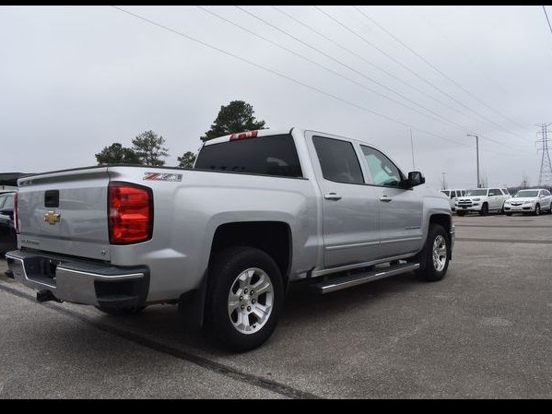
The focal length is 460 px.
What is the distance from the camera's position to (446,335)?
420 centimetres

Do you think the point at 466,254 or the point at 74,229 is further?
the point at 466,254

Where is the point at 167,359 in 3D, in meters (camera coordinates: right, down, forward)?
(-0.87, 1.22, 3.67)

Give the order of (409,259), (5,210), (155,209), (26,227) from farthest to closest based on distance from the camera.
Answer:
(5,210) → (409,259) → (26,227) → (155,209)

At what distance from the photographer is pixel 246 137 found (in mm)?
5181

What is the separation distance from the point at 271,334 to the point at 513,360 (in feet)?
6.35

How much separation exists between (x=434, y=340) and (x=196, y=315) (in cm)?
210

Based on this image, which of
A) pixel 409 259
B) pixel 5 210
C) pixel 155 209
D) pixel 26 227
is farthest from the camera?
pixel 5 210

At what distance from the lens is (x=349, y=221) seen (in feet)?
16.0

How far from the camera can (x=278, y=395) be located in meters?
2.99

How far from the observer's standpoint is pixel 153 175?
10.6ft

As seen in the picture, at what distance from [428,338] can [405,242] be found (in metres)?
2.02

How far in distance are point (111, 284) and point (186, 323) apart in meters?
0.79

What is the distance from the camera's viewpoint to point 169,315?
16.7 ft

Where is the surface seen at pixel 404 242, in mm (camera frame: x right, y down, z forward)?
(1655, 463, 5922)

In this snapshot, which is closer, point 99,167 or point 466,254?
point 99,167

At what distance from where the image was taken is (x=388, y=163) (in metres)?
6.04

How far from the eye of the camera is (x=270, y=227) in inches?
164

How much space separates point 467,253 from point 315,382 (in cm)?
814

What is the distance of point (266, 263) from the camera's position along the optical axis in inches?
153

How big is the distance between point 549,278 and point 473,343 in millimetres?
3698

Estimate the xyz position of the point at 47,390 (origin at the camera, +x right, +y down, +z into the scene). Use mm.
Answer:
(-1536, 1232, 3061)
